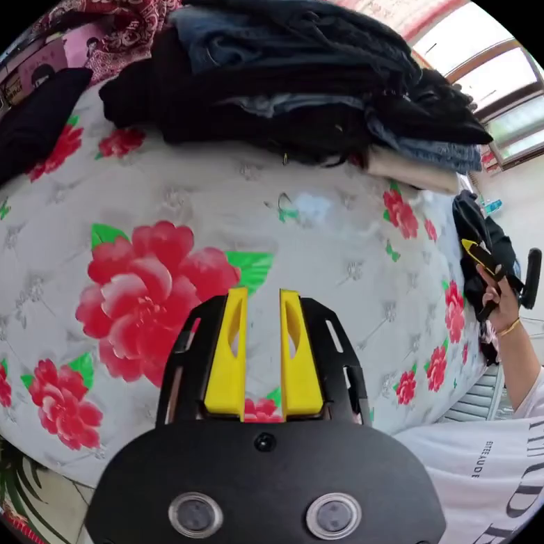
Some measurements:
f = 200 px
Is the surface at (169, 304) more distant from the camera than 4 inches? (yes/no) yes
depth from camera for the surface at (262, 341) 10.3 inches
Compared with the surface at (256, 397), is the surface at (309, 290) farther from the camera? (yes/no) yes
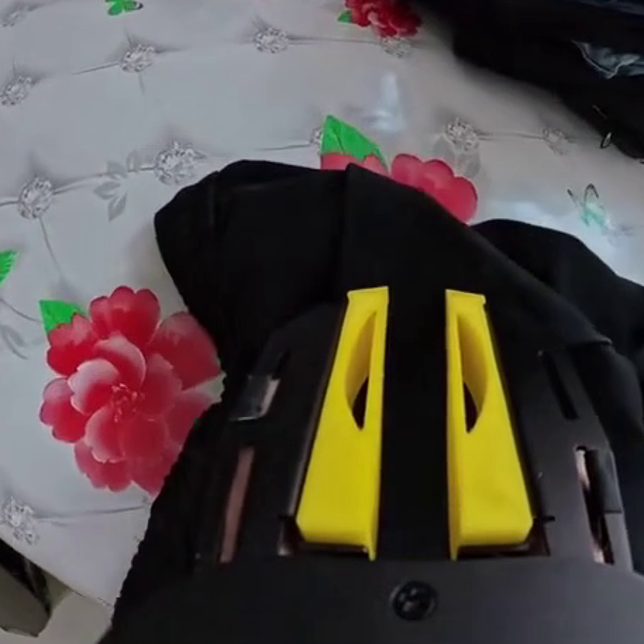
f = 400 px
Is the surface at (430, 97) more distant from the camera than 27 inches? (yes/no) no
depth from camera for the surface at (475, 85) 14.2 inches
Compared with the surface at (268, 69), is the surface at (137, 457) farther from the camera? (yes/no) no
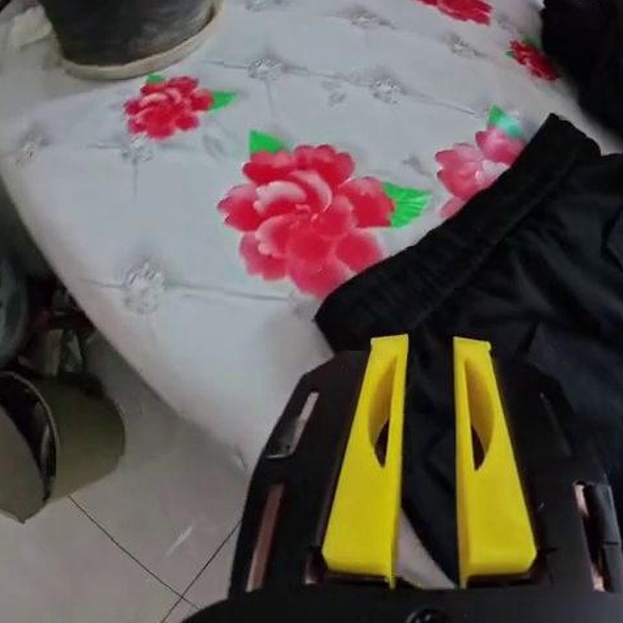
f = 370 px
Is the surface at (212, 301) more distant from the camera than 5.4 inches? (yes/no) yes
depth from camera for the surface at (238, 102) 13.6 inches
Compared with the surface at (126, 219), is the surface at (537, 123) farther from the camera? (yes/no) yes
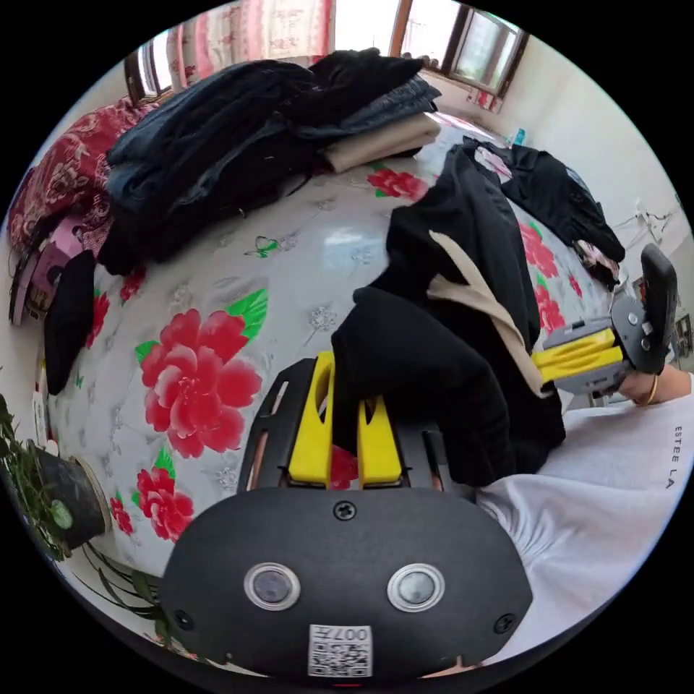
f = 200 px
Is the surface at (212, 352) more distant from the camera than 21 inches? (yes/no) no
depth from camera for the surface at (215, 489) 8.3 inches
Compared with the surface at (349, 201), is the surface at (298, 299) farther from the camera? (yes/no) no
